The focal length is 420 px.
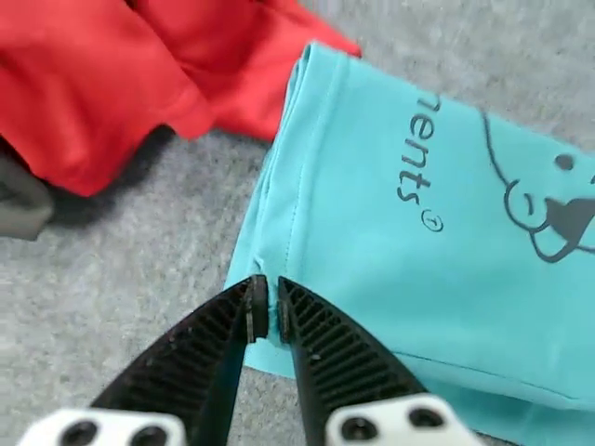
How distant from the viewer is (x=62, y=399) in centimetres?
21.1

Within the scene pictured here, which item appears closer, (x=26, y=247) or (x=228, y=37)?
(x=228, y=37)

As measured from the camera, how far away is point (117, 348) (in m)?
0.212

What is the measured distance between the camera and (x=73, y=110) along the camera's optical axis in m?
0.166

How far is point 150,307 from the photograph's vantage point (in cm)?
21.2

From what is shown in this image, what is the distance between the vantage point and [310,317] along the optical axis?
4.36 inches

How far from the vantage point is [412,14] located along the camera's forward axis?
219mm

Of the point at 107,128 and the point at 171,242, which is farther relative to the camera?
the point at 171,242

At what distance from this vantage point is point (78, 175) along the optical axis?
0.577ft

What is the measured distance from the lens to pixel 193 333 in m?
0.101

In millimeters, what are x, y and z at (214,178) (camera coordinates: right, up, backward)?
(-37, 21, -215)

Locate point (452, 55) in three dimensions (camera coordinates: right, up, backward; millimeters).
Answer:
(84, 84, -218)

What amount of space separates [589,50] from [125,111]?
23.4cm

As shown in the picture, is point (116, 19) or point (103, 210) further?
point (103, 210)

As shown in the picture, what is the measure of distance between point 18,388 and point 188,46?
0.186 metres

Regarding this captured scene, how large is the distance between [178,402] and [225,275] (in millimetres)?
133

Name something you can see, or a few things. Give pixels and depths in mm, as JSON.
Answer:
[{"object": "red shirt", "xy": [101, 84], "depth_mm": 160}]

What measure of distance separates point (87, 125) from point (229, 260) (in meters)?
0.088
